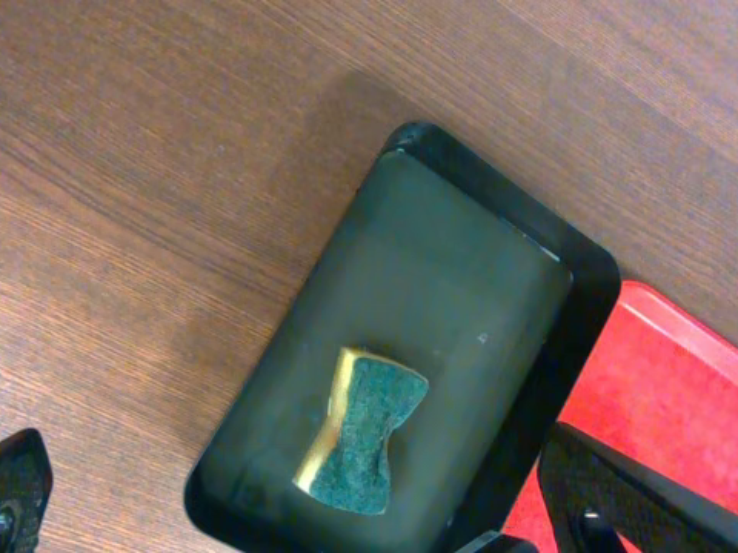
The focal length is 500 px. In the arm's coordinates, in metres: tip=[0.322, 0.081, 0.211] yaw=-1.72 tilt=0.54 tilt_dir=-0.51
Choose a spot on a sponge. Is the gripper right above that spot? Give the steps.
Sponge: at (377, 389)
Going straight down, the gripper lands at: (225, 346)
Gap right in the image: about 0.090 m
Gap up in the image: about -0.024 m
Image right, in the arm's axes = (cos(yaw), sin(yaw)) = (cos(-1.72), sin(-1.72)) = (-0.149, -0.989)
Image up, in the arm's axes = (-sin(yaw), cos(yaw)) = (0.989, -0.149)
Move = gap right * image right + gap up * image up = 0.090 * (-0.149, -0.989) + (-0.024) * (0.989, -0.149) = (-0.037, -0.085) m
New position = tip + move = (0.322, 0.081) + (-0.037, -0.085) = (0.285, -0.004) m
Length of the move = sqrt((-0.037)^2 + (-0.085)^2) = 0.093 m
Lined up (within 0.02 m)? 0.093 >= 0.02, so no
